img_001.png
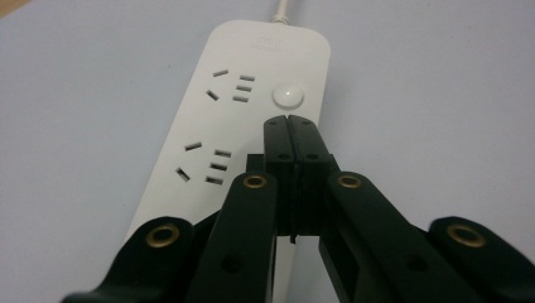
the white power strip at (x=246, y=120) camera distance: 133 mm
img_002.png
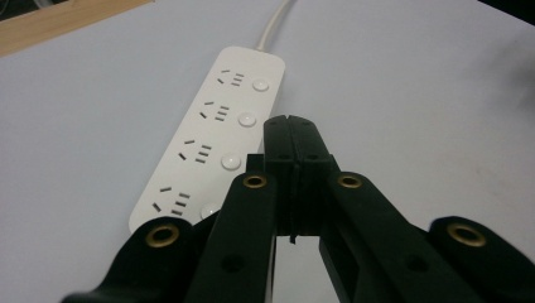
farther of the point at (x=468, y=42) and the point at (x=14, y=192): the point at (x=468, y=42)
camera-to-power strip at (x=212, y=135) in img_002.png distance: 224 mm
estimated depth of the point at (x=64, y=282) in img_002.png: 187 mm
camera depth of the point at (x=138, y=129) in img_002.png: 258 mm
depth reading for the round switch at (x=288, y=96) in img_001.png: 136 mm
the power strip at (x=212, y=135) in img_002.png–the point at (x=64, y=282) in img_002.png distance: 145 mm
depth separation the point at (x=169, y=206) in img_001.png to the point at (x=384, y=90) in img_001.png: 56 mm
